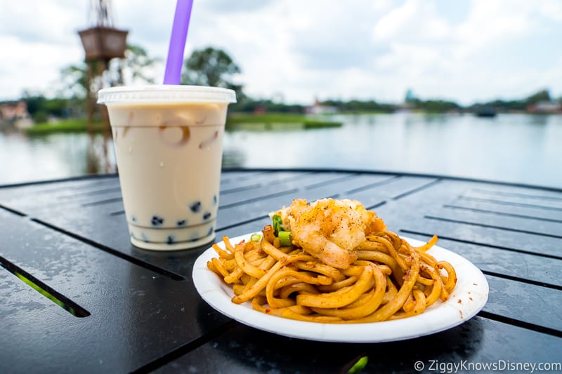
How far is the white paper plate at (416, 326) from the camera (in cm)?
17.6
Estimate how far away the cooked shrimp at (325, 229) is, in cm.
21.4
